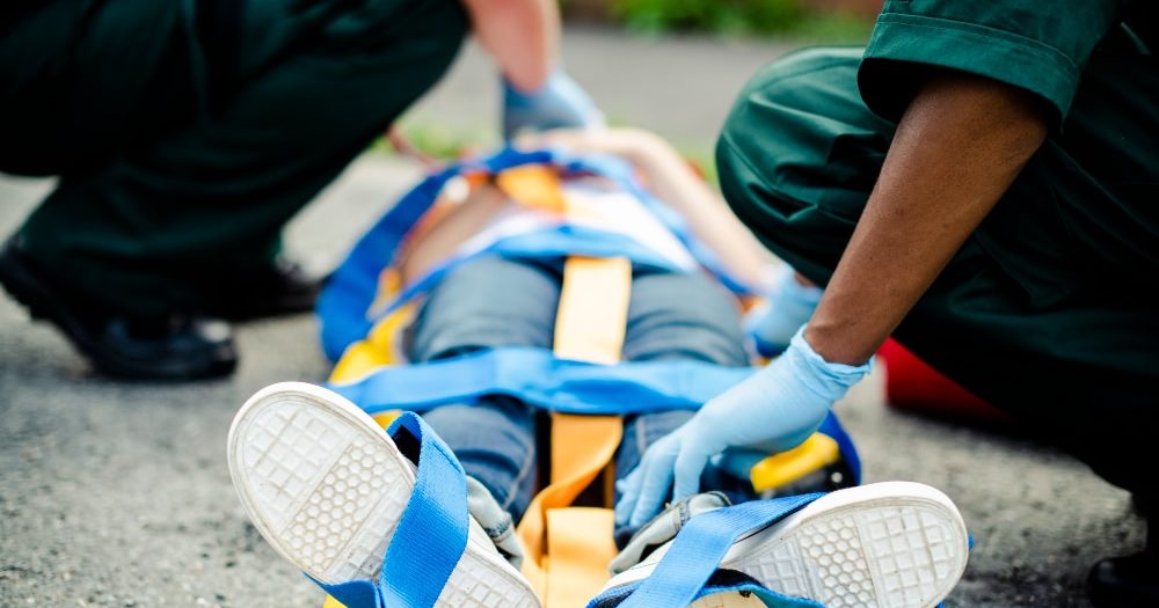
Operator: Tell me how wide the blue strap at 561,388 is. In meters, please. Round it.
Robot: 0.04 m or so.
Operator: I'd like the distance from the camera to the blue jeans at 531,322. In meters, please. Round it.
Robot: 1.58 m from the camera.
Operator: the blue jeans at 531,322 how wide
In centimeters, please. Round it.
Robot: Roughly 31 cm.
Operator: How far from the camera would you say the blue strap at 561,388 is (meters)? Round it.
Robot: Its depth is about 1.46 m.
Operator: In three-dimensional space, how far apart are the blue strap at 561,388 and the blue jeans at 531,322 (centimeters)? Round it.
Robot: Roughly 14 cm in a straight line.
